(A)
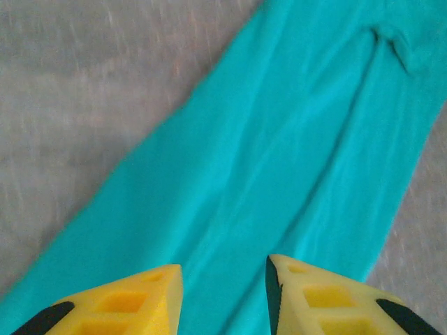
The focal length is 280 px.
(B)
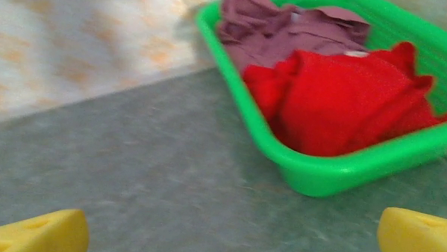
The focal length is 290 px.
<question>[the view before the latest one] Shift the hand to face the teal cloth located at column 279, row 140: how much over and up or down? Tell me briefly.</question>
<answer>Roughly 0.041m to the right and 0.003m up.</answer>
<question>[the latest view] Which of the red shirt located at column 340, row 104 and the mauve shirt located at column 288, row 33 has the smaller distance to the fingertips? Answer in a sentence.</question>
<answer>The red shirt is the nearer one.</answer>
